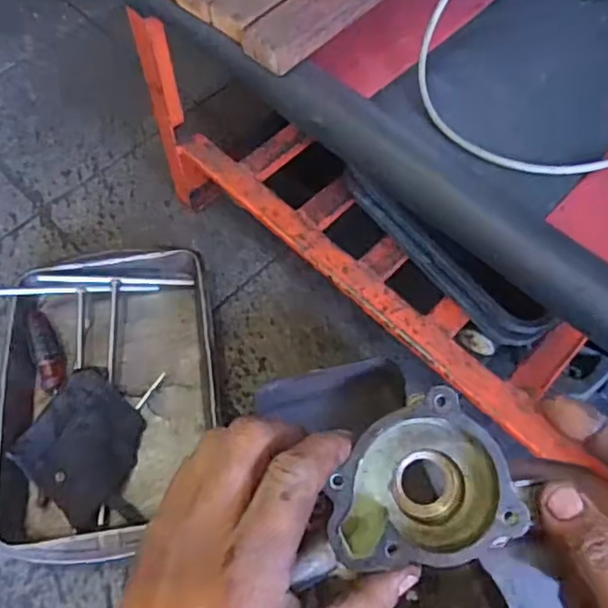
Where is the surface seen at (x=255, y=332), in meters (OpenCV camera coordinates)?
(-0.063, 0.036, 0.802)

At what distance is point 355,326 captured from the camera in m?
0.802

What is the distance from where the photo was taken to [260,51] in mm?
479

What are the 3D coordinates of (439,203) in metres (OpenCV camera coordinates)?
(0.107, -0.080, 0.484)

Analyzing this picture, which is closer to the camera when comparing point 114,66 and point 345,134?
point 345,134

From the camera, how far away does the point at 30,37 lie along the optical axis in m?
1.056

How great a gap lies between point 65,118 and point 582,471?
0.916 m

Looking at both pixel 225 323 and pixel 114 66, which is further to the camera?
pixel 114 66

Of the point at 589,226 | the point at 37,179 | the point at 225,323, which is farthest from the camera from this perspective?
the point at 37,179

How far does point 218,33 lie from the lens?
1.671 ft

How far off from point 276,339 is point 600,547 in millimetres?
566

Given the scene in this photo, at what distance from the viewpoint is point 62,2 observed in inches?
42.89

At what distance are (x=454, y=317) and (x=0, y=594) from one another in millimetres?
555

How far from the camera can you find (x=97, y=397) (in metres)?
0.725

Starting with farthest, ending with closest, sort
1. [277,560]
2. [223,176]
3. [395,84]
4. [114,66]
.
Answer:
[114,66], [223,176], [395,84], [277,560]

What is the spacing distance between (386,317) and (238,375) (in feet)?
0.717

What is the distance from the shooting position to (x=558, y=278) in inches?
16.76

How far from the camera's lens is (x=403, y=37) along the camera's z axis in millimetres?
553

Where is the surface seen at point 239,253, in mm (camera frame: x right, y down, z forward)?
(-90, -71, 855)

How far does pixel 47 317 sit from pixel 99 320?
6.4cm

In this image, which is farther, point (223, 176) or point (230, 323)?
point (230, 323)

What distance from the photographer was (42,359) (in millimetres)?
747

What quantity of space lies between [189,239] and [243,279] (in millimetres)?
98
